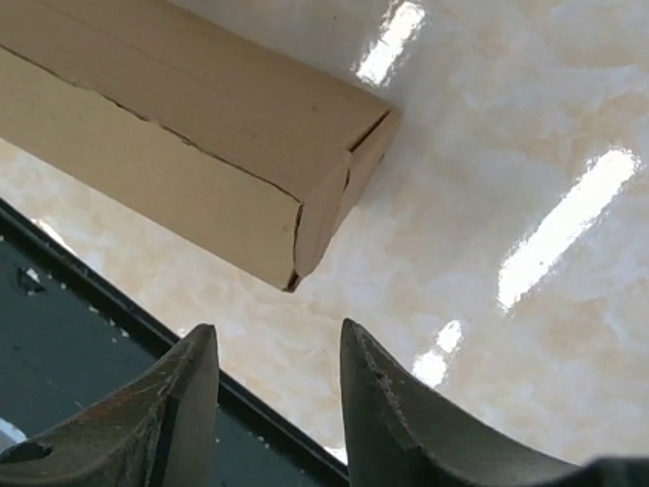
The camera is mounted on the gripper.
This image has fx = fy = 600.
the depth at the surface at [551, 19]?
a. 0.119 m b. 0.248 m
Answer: b. 0.248 m
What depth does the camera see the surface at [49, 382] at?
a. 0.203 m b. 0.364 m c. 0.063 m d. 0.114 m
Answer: b. 0.364 m
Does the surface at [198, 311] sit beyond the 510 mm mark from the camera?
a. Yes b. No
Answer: b. No
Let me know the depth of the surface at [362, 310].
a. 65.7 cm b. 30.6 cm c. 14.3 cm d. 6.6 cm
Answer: b. 30.6 cm
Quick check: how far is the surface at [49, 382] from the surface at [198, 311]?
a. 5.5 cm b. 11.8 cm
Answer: b. 11.8 cm
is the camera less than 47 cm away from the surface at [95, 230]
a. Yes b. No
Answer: a. Yes
